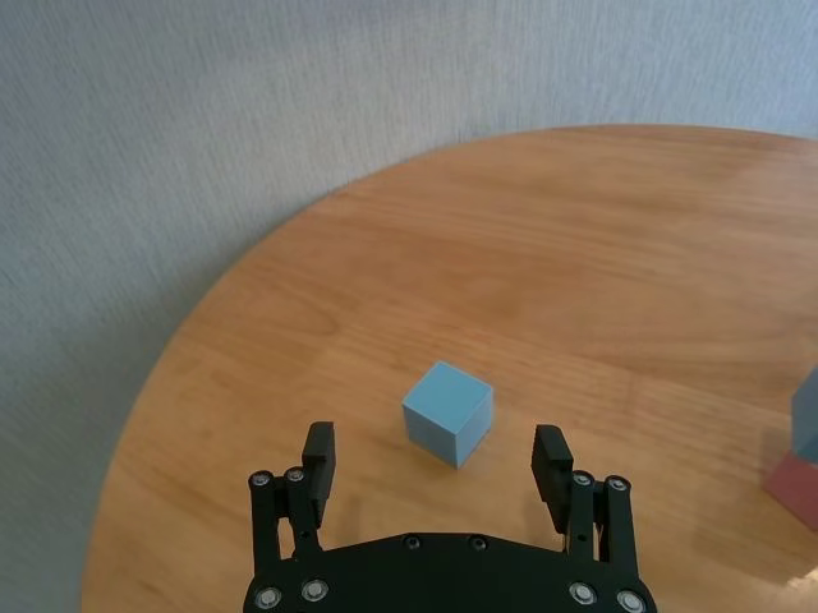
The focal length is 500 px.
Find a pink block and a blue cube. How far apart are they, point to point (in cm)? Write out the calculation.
Pink block: pixel (794, 482), depth ≈ 19.4 cm
Blue cube: pixel (447, 409), depth ≈ 22.1 cm
Offset across the image ≈ 13.5 cm
Depth offset = 22.1 - 19.4 = 2.7 cm
Total distance = √(offset across the image² + depth offset²) = √(13.5² + 2.7²) = 13.8 cm
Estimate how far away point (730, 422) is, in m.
0.234
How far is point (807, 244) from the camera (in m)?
0.317
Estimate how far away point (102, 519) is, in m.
0.233
